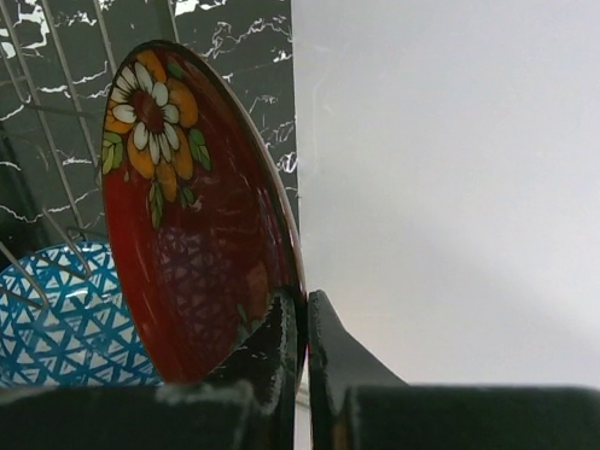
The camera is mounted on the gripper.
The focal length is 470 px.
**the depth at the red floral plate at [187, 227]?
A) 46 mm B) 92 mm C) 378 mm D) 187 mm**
D

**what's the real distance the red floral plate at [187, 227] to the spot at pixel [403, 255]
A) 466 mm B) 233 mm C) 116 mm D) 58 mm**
A

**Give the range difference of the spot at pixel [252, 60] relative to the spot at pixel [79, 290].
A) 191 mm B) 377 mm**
A

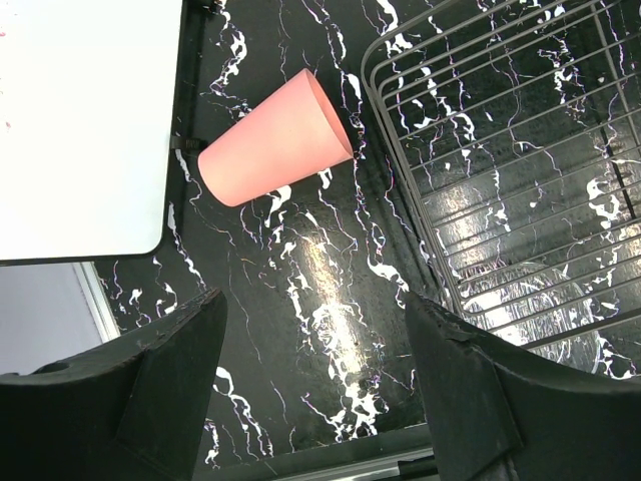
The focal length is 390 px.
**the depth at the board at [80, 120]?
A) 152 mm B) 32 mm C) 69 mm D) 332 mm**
D

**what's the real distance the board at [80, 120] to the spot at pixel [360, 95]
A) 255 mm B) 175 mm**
A

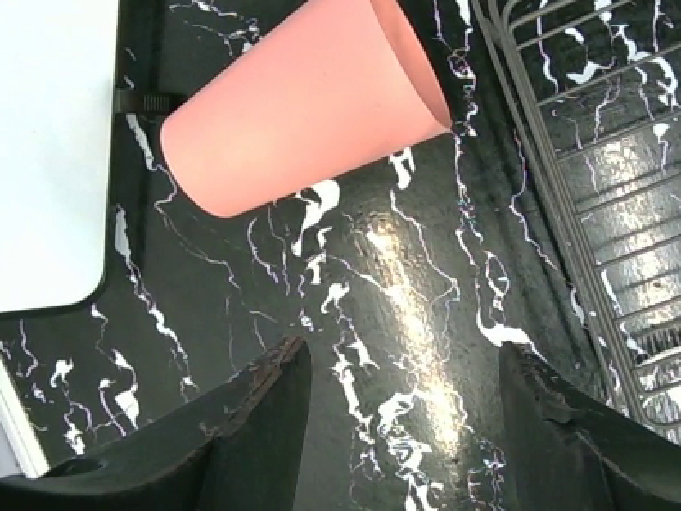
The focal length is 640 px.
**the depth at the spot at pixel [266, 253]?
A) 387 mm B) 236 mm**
A

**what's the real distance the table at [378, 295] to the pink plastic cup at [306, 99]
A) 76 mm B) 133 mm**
B

